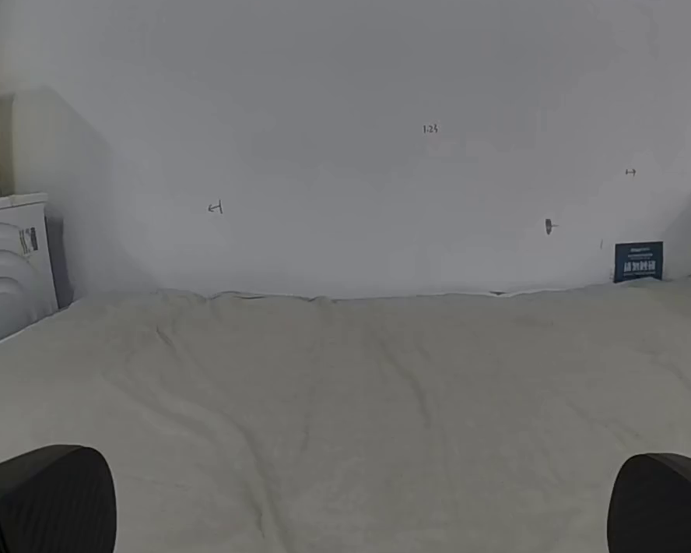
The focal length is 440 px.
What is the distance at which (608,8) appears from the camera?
99.3 centimetres

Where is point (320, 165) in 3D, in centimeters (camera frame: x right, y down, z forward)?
(-7.0, -31.0, 121.6)

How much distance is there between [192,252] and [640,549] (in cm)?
137.3

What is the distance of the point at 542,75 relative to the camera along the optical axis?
1.076 meters

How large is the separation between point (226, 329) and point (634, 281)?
1.128 m

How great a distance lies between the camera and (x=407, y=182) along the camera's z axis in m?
1.196

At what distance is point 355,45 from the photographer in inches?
44.29

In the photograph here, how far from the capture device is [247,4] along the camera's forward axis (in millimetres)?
1128

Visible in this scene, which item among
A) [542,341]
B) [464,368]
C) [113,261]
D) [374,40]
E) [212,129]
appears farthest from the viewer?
[113,261]

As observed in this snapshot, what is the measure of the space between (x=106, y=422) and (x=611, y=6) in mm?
1577

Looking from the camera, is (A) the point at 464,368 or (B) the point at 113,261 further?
(B) the point at 113,261

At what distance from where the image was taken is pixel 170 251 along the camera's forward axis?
133.6cm

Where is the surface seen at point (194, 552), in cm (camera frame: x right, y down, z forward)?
(-14.9, 27.2, 36.9)

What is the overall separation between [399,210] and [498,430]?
77.5cm

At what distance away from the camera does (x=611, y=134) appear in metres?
1.086

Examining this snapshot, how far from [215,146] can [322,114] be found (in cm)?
33.4

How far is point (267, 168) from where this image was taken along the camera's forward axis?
1.237 m

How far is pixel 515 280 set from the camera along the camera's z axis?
1218 mm

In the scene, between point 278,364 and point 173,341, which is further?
point 173,341

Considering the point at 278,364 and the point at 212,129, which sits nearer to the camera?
the point at 278,364

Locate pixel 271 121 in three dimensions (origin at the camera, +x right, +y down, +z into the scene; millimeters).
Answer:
(-217, -441, 1205)

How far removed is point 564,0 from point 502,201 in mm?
638

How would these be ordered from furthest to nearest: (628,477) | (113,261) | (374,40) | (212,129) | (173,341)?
(113,261) → (212,129) → (374,40) → (173,341) → (628,477)
